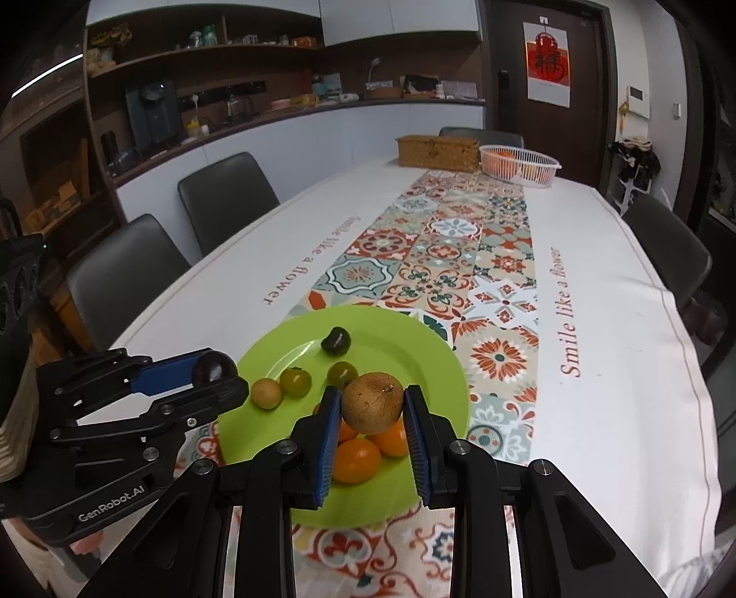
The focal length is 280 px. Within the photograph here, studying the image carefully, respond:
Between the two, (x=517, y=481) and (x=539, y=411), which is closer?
(x=517, y=481)

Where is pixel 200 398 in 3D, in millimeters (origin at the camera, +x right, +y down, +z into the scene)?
(-82, 39, 114)

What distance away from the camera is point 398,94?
58.70 inches

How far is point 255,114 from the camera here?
1296 millimetres

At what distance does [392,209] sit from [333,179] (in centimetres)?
34.7

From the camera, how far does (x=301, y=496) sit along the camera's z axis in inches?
2.40

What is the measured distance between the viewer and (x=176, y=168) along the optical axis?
2.410 ft

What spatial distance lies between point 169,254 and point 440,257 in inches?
30.31

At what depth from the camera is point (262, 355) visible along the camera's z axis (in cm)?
27.3

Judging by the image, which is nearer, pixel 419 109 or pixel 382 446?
pixel 382 446

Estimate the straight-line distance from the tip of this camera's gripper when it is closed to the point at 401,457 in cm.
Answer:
9.7

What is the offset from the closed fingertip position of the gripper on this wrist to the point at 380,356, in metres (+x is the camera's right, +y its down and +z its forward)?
(0.006, 0.002, 0.145)

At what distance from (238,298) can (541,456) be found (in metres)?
0.417

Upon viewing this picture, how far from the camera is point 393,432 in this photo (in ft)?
0.623

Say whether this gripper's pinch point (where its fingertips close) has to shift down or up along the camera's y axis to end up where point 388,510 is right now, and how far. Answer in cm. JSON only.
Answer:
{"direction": "down", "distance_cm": 9.2}

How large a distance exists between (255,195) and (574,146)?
85.46 inches

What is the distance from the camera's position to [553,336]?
0.275 meters

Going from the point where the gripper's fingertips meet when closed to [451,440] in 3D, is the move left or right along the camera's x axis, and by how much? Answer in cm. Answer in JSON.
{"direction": "right", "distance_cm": 2.3}

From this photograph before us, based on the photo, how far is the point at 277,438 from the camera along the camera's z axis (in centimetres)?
21.8

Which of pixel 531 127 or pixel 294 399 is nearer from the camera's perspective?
pixel 294 399

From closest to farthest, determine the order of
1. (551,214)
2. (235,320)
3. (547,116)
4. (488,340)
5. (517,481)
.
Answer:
(517,481) → (488,340) → (235,320) → (551,214) → (547,116)

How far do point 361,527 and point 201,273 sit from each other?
19.50 inches

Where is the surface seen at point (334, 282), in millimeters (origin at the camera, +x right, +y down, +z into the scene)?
(-52, -47, 384)

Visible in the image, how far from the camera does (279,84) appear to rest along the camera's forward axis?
1.407 m

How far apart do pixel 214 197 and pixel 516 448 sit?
1105 mm

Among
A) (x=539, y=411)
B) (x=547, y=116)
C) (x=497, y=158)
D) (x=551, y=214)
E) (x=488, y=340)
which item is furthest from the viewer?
(x=547, y=116)

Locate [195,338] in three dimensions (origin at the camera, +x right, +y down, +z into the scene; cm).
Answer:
(-23.9, 3.0, 33.0)
